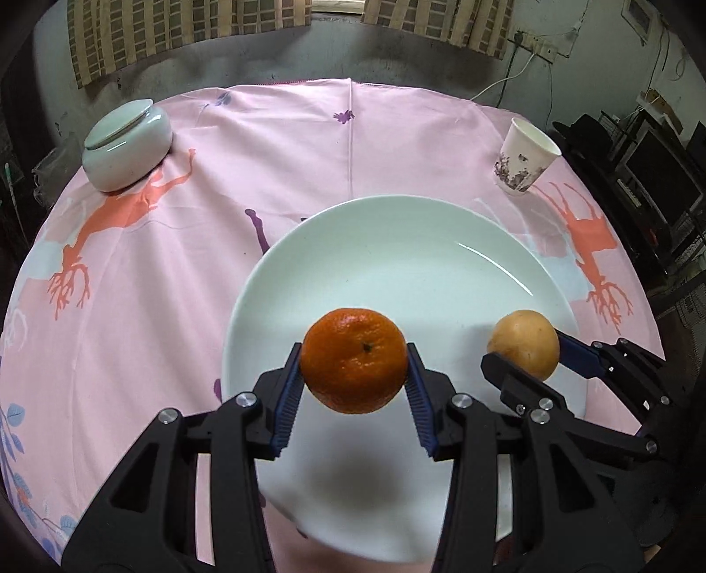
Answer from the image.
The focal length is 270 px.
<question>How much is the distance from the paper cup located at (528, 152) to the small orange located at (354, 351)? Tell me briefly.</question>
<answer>Estimated: 29.0 centimetres.</answer>
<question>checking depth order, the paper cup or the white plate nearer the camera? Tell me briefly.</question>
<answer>It looks like the white plate is nearer.</answer>
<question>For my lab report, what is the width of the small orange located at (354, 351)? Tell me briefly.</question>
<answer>Looks like 4.1 centimetres.</answer>
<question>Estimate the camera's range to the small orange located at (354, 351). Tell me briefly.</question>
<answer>Close to 9.4 centimetres.</answer>
